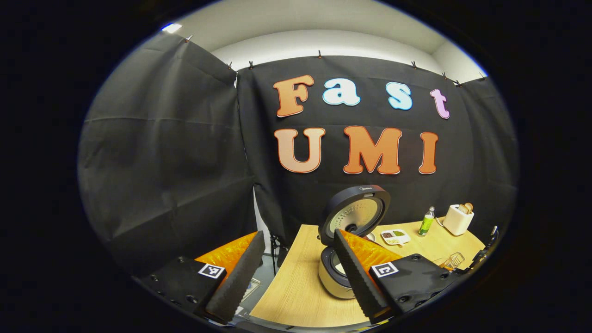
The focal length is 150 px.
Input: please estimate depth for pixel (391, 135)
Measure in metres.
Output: 0.746 m
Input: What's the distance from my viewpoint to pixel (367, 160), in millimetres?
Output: 814 mm
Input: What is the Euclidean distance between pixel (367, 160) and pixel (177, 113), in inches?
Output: 41.3 in
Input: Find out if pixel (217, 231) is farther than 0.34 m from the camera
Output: yes
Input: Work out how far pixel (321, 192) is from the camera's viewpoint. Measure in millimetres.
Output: 947 mm
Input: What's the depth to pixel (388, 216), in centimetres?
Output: 81.9 cm
